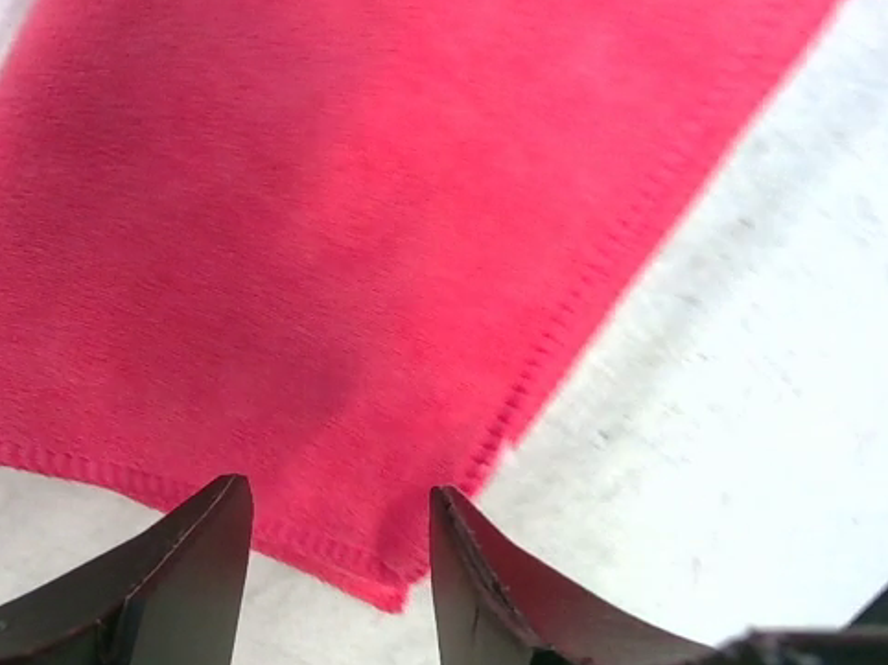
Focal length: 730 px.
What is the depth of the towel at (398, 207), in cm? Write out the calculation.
Real size: about 15.0 cm
Endpoints: (4, 66), (621, 288)
Size in pixels = sqrt((621 - 4)^2 + (288 - 66)^2) = 656 px
Depth = focal length * real size / size in pixels = 730 * 15.0 / 656 = 16.7 cm
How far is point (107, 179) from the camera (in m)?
0.14
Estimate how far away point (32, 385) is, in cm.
15.6
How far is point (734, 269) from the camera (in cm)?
20.4
